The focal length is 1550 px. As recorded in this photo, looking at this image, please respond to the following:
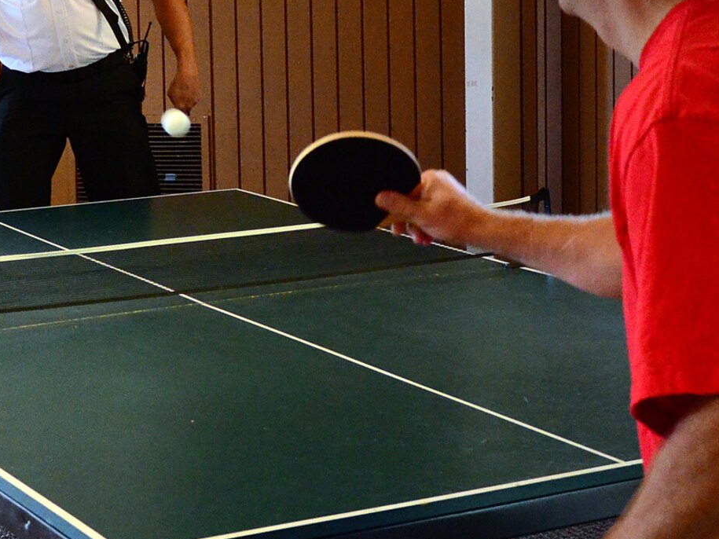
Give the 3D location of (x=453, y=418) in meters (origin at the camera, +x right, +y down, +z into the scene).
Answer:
(0.13, 0.21, 2.18)

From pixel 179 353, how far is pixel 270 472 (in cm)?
67

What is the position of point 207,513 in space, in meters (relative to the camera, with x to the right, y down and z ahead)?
(-0.17, 0.28, 1.78)

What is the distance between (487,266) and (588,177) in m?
2.98

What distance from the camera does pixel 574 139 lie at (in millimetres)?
6159

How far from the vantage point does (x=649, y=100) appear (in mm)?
1152

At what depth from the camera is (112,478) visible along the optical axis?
1.92 meters

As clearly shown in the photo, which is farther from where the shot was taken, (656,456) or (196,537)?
(196,537)

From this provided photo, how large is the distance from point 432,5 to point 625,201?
17.4ft

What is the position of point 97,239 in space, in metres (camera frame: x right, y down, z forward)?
(-0.63, -0.07, 3.70)

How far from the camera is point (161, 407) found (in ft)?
7.34

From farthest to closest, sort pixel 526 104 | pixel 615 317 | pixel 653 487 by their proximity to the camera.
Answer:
pixel 526 104 → pixel 615 317 → pixel 653 487

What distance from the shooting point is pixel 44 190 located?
4811 millimetres

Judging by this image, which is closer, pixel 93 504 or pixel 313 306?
pixel 93 504

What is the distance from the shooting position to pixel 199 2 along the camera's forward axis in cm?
668

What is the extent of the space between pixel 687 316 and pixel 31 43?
155 inches

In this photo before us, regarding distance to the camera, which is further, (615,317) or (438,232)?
(615,317)

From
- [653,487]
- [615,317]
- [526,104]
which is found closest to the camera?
[653,487]

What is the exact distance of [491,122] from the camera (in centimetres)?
600

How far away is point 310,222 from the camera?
3929 millimetres

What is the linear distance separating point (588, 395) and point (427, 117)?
4.28 meters

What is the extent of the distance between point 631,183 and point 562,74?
5019 millimetres

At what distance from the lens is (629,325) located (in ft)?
3.97
